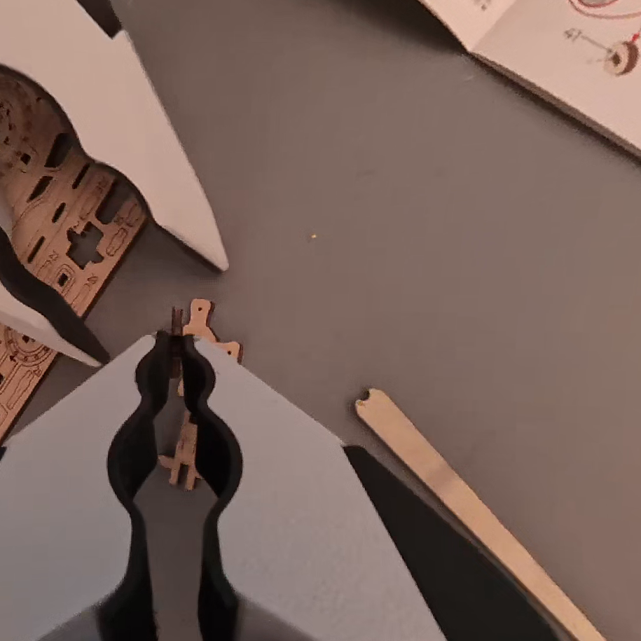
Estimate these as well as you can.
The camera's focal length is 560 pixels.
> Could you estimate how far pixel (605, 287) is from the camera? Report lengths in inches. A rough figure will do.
About 6 inches
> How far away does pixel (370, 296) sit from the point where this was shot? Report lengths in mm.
About 159 millimetres
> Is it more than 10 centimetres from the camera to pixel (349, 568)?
Nope
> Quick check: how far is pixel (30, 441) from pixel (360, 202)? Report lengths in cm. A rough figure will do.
About 11 centimetres
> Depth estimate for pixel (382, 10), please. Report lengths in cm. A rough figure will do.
About 17 centimetres
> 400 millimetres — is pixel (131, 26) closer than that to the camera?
Yep
